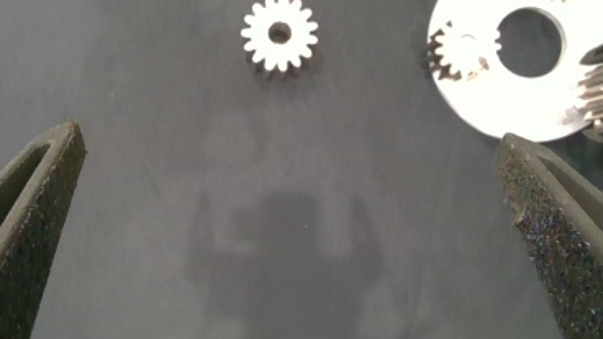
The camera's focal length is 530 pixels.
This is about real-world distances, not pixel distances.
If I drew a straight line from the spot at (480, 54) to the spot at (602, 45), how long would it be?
8.0 centimetres
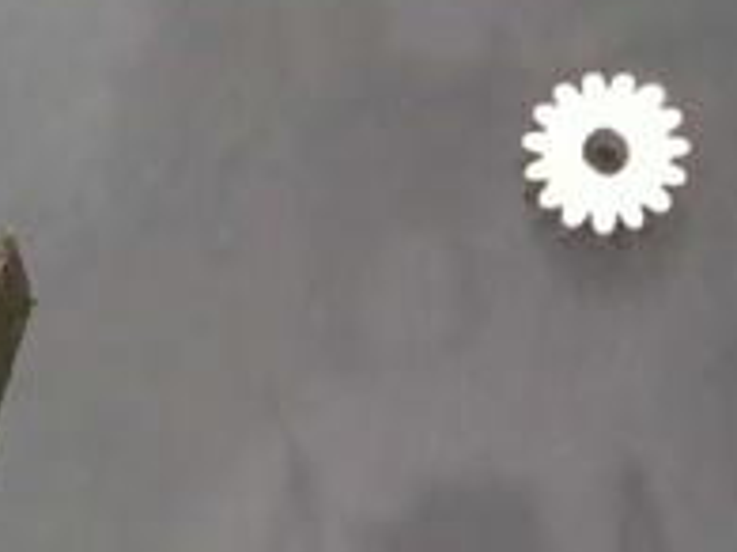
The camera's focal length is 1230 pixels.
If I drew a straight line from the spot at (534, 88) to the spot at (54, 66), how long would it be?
16.3 centimetres
